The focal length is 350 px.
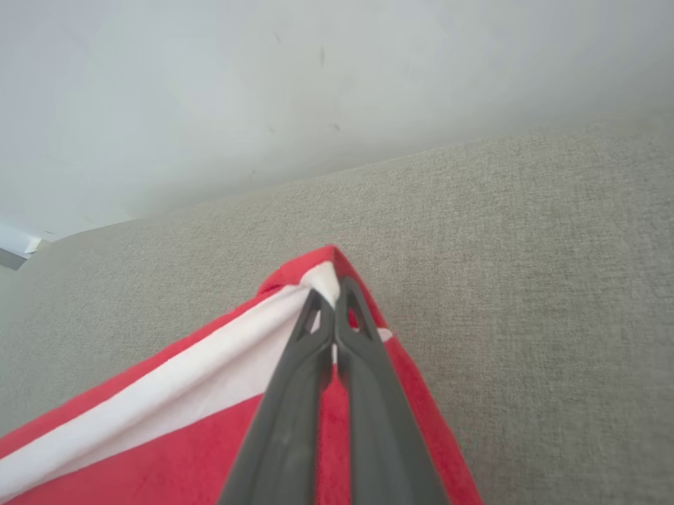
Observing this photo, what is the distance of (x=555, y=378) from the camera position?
11.5 cm

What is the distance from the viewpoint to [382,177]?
0.19 m

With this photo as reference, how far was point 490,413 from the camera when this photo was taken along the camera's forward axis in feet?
0.39

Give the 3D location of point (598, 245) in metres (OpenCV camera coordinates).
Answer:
(0.104, -0.003, 0.131)

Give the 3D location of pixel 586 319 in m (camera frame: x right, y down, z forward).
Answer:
(0.090, 0.024, 0.121)

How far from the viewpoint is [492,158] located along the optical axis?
0.558ft

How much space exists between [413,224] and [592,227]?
0.242ft

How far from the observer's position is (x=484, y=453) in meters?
0.11

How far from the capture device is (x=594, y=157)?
0.499 ft

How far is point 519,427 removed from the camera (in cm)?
11.3

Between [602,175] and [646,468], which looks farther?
[602,175]

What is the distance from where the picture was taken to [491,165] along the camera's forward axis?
6.60 inches

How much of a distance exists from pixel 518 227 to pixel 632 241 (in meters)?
0.04

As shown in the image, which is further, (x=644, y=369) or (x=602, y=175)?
(x=602, y=175)

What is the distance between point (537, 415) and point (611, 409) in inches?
0.91

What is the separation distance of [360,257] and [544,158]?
0.330ft

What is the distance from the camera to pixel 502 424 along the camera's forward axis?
0.377 feet

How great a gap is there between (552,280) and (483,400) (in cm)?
5.4

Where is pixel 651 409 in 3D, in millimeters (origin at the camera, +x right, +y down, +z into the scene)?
(100, 50, 103)

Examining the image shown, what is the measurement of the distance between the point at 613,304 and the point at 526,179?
0.07 meters

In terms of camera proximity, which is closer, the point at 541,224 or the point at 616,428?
the point at 616,428
